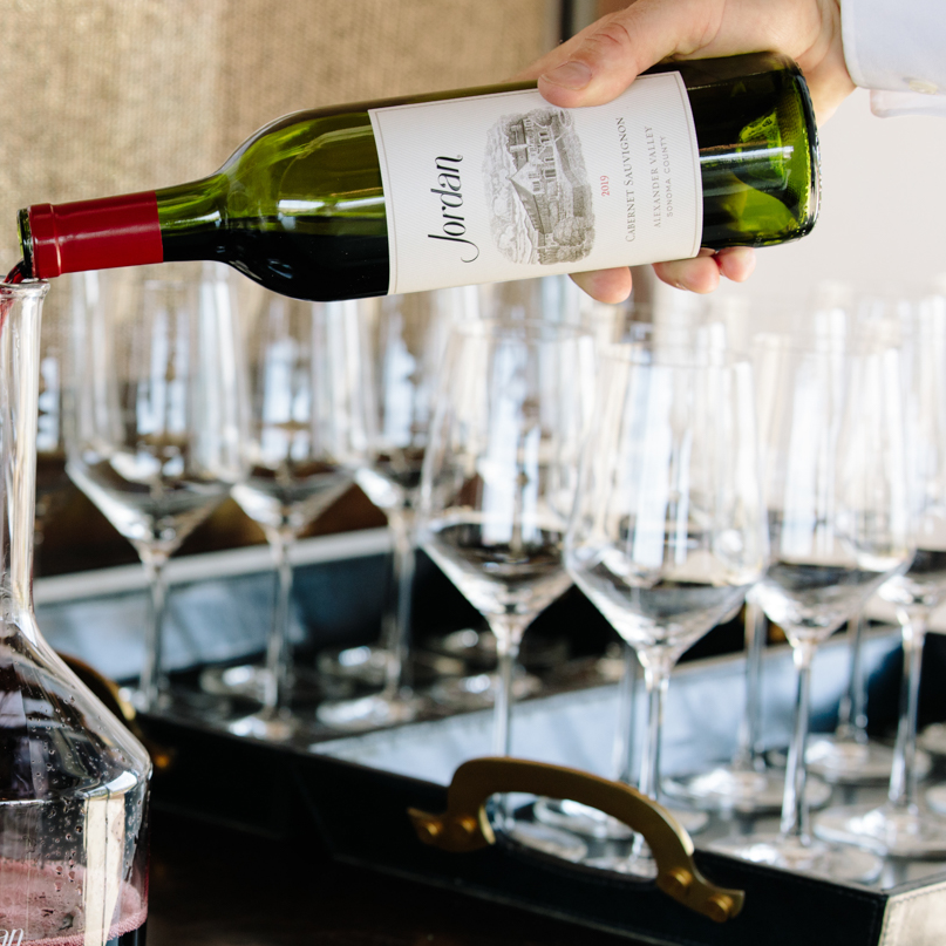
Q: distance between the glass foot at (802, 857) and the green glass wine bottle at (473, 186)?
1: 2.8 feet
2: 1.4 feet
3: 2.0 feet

2: 1.4 feet

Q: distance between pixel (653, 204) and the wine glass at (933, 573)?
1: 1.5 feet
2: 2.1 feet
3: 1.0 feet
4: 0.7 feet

1: 1.5 feet

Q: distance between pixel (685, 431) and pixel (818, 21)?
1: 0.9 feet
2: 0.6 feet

2: 0.6 feet

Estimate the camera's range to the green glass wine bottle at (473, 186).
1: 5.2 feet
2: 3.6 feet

2: 3.6 feet

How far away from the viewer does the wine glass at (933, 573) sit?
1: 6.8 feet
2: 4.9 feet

2: 4.9 feet

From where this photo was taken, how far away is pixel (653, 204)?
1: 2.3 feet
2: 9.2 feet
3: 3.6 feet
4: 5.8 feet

3: 3.6 feet

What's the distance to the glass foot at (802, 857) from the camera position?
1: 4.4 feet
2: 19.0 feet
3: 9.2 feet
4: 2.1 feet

1: 4.4 feet

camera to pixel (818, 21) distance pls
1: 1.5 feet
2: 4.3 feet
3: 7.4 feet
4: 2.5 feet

2: 4.3 feet

